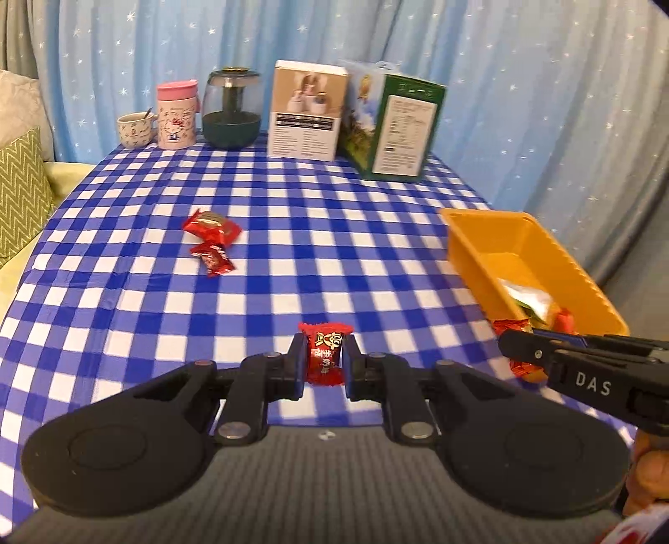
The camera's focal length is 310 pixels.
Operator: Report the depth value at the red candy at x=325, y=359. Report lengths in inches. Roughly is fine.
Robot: 6
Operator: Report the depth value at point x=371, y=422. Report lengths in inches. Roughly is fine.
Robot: 9
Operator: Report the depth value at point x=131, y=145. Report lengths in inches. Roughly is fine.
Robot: 21
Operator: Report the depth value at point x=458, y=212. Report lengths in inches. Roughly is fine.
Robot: 16
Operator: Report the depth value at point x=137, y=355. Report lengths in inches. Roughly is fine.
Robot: 9
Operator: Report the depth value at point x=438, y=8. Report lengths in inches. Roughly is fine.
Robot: 21
